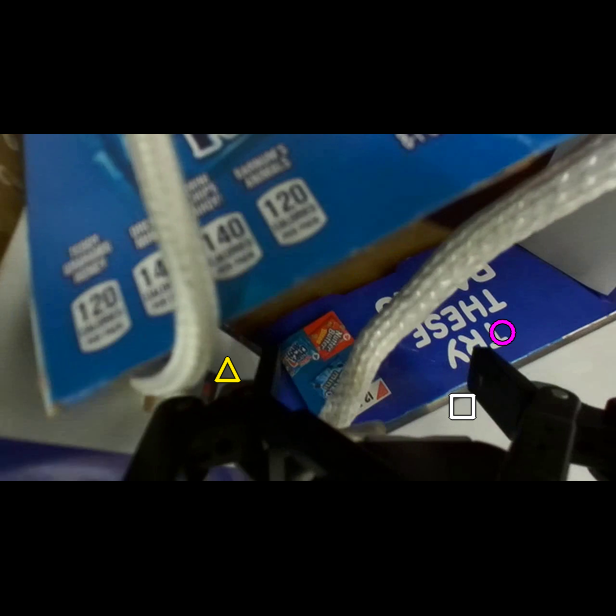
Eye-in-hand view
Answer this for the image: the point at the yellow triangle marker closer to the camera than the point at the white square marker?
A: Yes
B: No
A
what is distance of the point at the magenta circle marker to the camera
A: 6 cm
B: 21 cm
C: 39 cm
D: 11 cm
B
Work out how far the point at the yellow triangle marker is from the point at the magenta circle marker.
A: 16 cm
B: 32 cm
A
